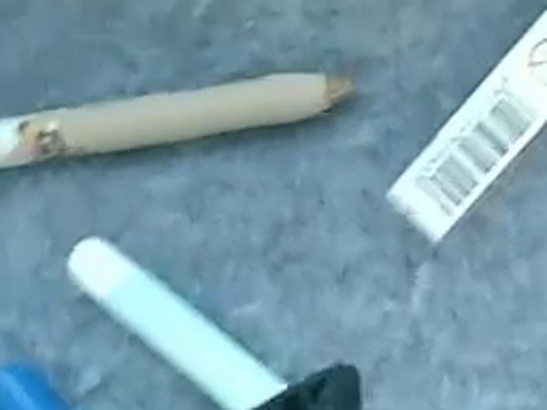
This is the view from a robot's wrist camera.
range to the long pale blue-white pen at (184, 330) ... 222 mm
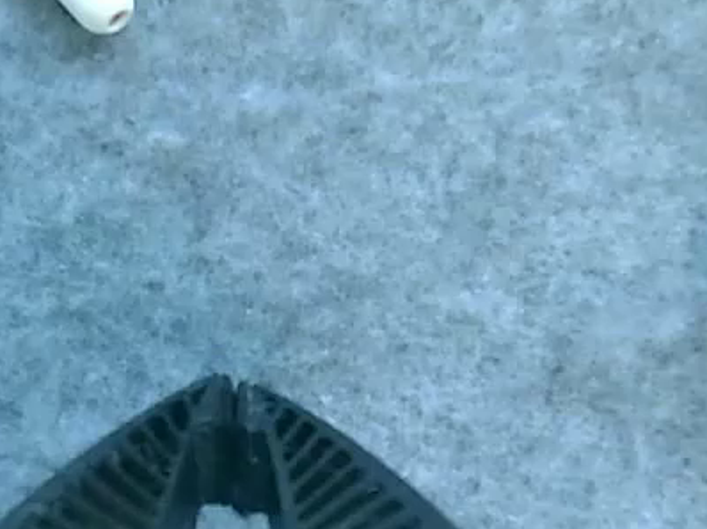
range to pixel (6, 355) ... 133 mm
